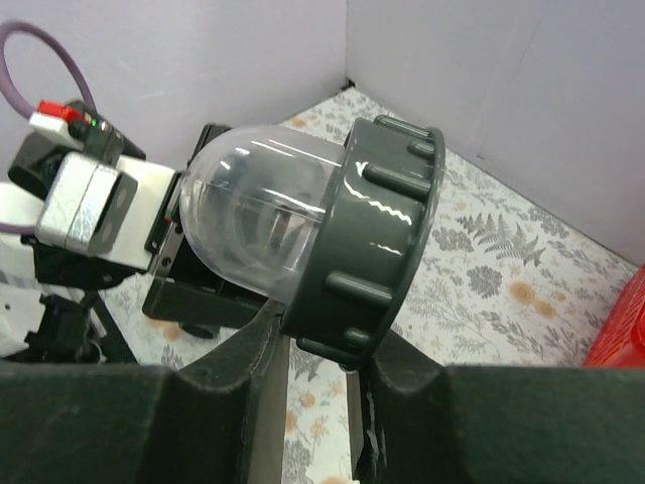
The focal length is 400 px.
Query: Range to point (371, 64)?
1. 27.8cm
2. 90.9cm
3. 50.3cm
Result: 2. 90.9cm
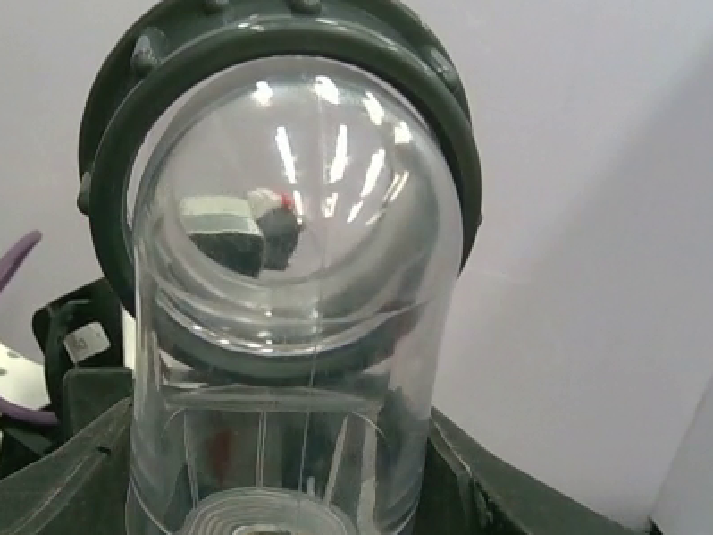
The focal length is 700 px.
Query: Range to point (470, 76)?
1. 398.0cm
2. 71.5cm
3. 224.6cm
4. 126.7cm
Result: 2. 71.5cm
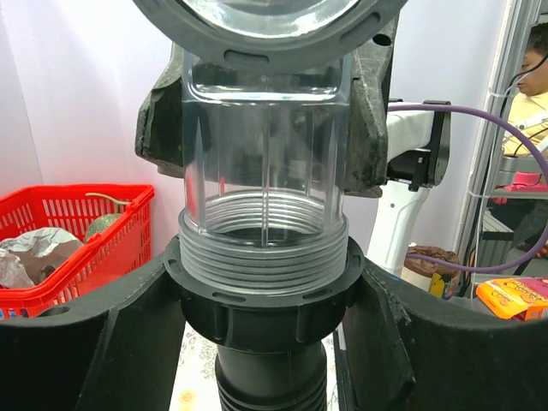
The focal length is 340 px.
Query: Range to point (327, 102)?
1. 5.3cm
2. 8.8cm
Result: 2. 8.8cm
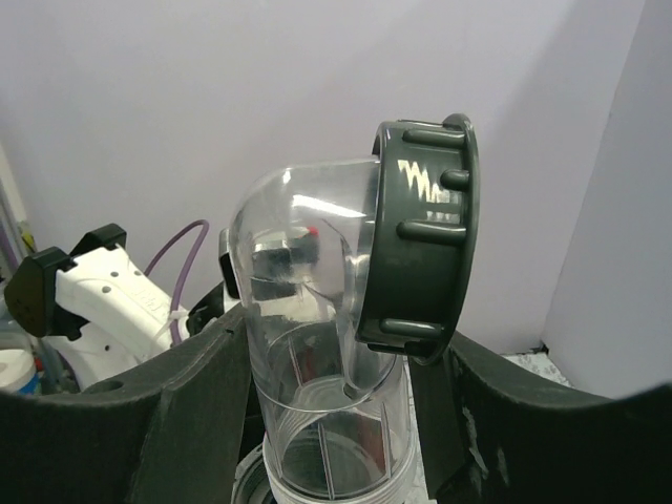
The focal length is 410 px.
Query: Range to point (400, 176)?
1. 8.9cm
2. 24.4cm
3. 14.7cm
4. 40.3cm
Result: 1. 8.9cm
